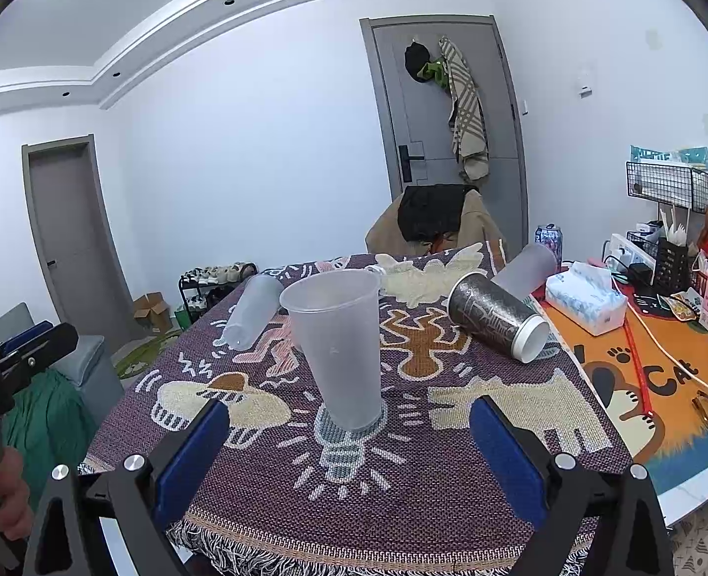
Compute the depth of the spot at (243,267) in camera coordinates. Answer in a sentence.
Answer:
It's roughly 2.07 m from the lens.
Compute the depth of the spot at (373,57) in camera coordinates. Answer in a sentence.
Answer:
It's roughly 1.55 m from the lens.
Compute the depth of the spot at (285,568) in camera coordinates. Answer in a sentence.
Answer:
It's roughly 0.16 m from the lens.
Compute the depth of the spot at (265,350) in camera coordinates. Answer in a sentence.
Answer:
It's roughly 0.48 m from the lens.
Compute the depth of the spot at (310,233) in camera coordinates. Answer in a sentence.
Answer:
It's roughly 2.08 m from the lens.
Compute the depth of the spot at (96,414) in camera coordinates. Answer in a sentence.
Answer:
It's roughly 1.09 m from the lens.
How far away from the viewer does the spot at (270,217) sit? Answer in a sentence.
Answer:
I'd say 2.07 m.
